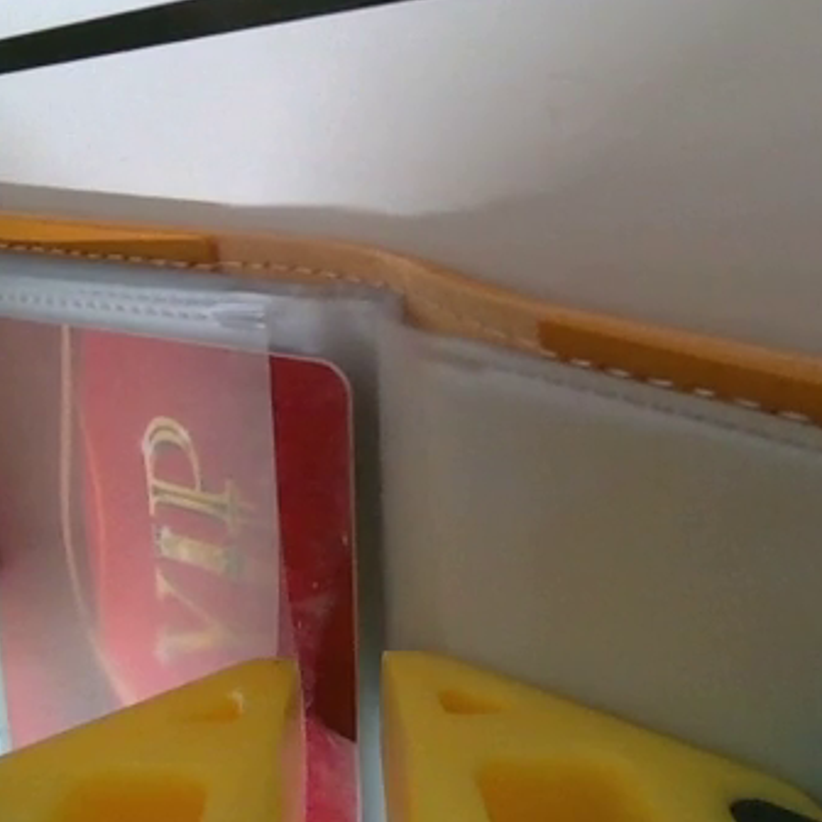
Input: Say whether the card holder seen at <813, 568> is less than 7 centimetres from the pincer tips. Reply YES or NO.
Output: YES.
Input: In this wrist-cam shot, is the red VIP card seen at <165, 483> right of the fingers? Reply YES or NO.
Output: NO.
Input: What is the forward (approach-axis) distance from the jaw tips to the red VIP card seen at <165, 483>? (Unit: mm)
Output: Around 16 millimetres forward.
